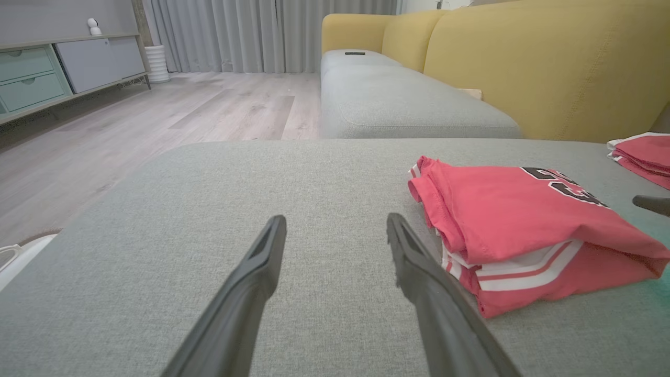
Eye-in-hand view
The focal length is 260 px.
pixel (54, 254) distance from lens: 24.8 cm
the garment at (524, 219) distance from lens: 20.2 cm
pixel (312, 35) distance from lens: 333.6 cm
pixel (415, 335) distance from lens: 18.5 cm
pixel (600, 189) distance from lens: 32.9 cm
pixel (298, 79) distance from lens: 309.7 cm
